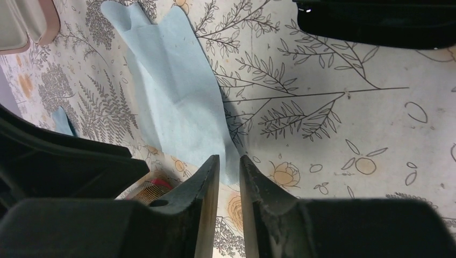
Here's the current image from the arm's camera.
- How far forward until the jaws are level with the light-blue cloth at pixel (x=183, y=123)?
(A) 1.8 inches (B) 2.7 inches
- A
- In the left-right direction, how far is the light-blue cloth at pixel (x=183, y=123) from the fingers?
(A) 1.5 inches left (B) 1.5 inches right
- A
